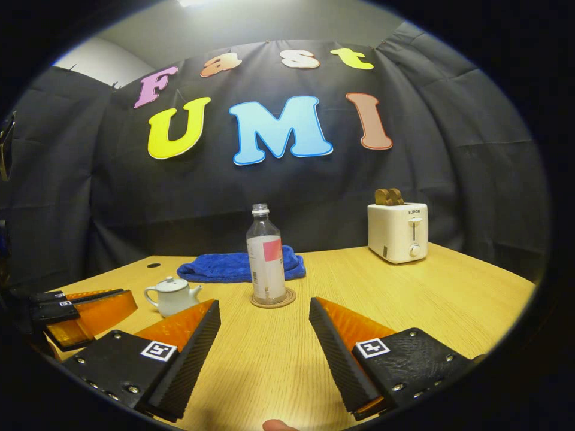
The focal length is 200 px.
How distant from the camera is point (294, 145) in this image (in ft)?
2.06

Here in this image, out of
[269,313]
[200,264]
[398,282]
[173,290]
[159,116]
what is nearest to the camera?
[173,290]

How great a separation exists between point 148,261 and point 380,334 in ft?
2.68

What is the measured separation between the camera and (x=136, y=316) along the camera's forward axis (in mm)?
222

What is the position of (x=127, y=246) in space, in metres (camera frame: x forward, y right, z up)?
(0.649, -0.734, -0.163)

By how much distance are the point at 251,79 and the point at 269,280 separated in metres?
0.86

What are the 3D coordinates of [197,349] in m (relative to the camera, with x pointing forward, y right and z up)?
(0.071, -0.046, -0.083)

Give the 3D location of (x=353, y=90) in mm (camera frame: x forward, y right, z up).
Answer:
(608, 302, 592)

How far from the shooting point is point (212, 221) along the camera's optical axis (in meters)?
0.66

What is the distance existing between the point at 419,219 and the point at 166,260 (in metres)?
0.85

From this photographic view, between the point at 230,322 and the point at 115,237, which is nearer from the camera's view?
the point at 230,322

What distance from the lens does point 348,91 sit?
609mm

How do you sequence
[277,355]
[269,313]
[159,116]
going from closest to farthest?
[277,355] < [269,313] < [159,116]

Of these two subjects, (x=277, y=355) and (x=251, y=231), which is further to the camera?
(x=251, y=231)

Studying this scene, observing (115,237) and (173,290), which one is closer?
(173,290)

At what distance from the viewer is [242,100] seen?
62.6 centimetres

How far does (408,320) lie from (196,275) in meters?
0.47

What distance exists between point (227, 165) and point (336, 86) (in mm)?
598

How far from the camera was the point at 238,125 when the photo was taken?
629 mm

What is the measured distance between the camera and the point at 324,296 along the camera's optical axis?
31.8 cm

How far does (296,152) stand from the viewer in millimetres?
627

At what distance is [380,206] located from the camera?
0.49 metres

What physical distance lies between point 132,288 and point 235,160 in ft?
1.89
